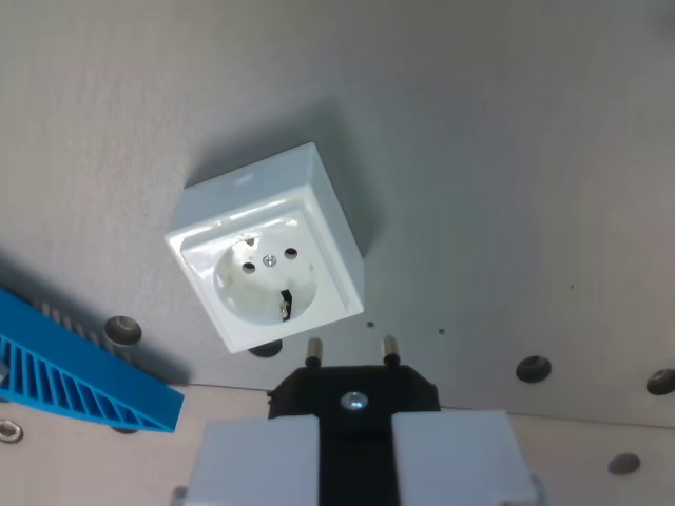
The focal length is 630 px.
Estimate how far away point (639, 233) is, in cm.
29.7
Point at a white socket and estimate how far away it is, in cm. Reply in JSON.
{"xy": [258, 236], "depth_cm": 24.1}
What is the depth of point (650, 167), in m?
0.281
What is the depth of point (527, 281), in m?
0.309
